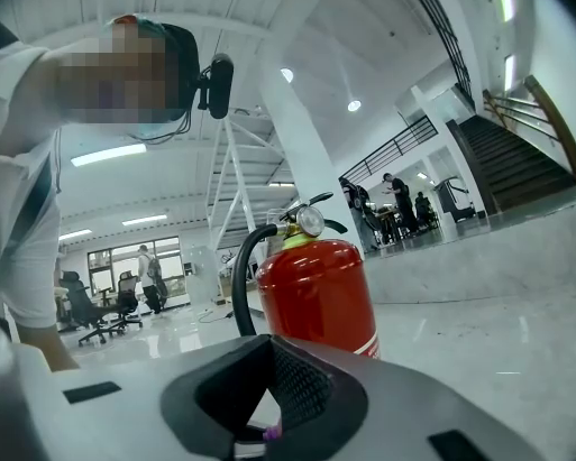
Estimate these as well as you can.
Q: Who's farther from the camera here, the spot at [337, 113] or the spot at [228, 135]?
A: spot at [337, 113]
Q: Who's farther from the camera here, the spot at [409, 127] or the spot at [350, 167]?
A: spot at [350, 167]
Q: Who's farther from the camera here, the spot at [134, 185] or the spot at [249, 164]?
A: spot at [134, 185]
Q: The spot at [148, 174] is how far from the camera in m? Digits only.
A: 2.70
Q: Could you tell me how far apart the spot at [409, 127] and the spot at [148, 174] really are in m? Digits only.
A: 7.57
